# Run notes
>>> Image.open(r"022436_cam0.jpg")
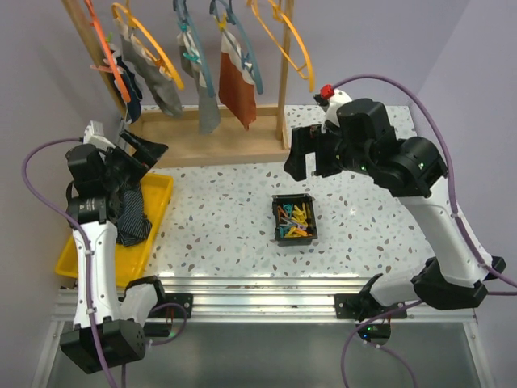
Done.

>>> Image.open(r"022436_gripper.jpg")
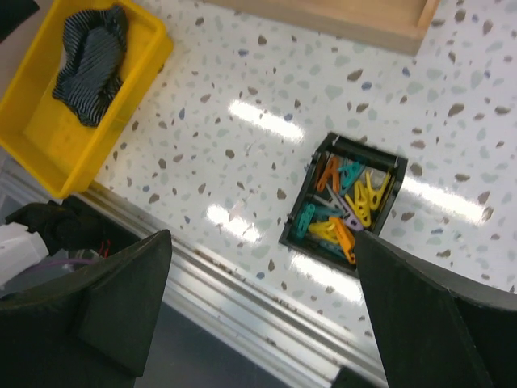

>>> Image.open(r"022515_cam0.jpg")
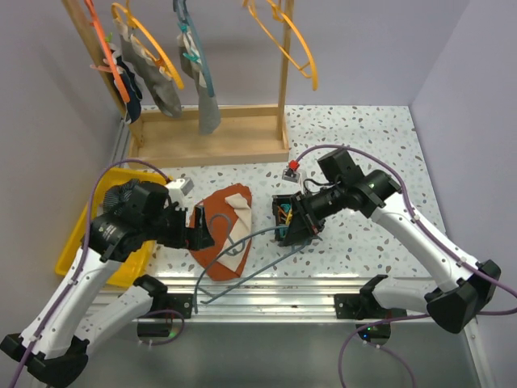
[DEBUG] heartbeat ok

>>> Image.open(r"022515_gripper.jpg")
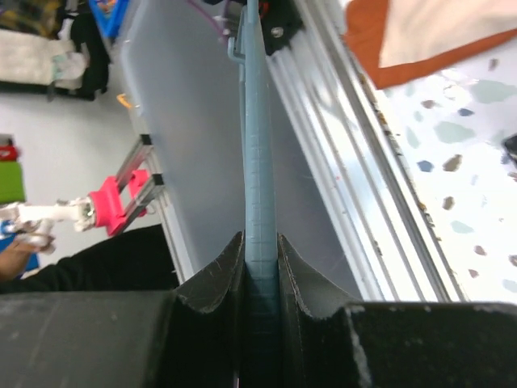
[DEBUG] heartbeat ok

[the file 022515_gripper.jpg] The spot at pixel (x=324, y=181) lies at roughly 41.5cm from the camera.
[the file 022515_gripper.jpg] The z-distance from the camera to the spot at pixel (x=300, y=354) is 6.0cm.
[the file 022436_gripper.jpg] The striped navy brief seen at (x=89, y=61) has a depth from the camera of 57.9cm.
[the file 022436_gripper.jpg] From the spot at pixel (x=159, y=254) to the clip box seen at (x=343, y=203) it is 38.9cm.
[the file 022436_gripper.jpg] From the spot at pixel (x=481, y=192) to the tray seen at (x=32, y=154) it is 81.6cm.
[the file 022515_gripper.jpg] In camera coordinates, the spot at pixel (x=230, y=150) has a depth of 55.7cm.
